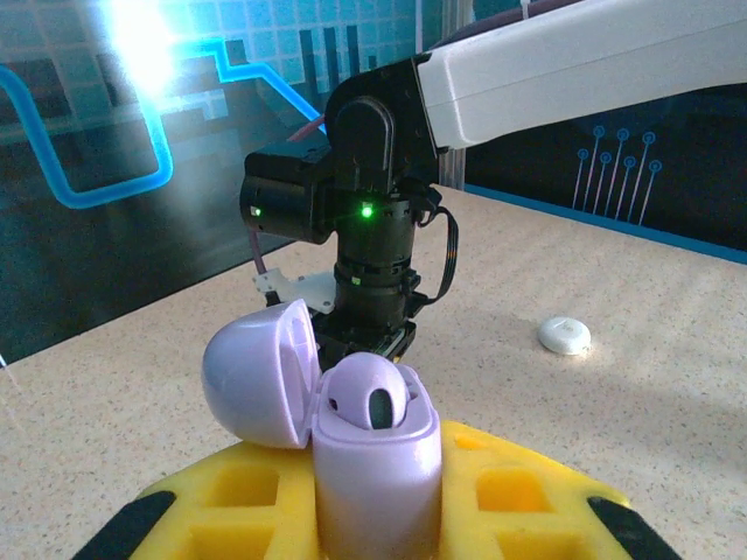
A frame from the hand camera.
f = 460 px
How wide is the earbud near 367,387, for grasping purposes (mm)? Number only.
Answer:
12
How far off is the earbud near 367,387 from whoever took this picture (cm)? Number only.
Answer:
6.7
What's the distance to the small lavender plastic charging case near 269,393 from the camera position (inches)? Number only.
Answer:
2.5
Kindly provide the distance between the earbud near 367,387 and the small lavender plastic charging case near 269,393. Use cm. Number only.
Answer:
1.4
